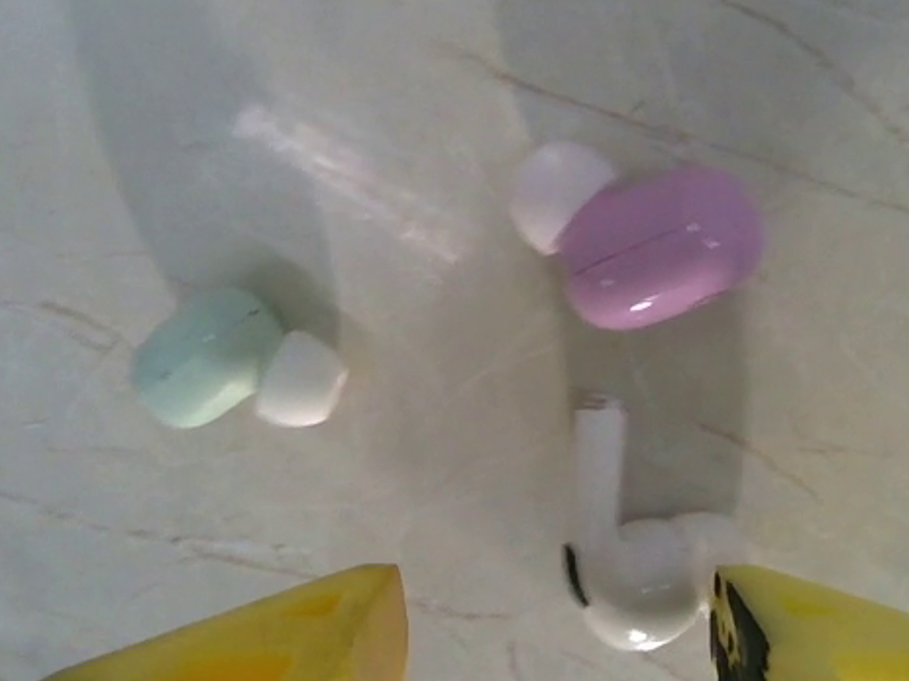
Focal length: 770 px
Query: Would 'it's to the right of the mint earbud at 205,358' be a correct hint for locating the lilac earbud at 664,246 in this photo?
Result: Yes.
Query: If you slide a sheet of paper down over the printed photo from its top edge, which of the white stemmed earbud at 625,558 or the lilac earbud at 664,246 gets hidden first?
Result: The lilac earbud.
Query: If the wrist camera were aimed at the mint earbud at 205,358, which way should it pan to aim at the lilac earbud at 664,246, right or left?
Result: Right.
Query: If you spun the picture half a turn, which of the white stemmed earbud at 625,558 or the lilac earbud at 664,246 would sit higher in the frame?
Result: The white stemmed earbud.
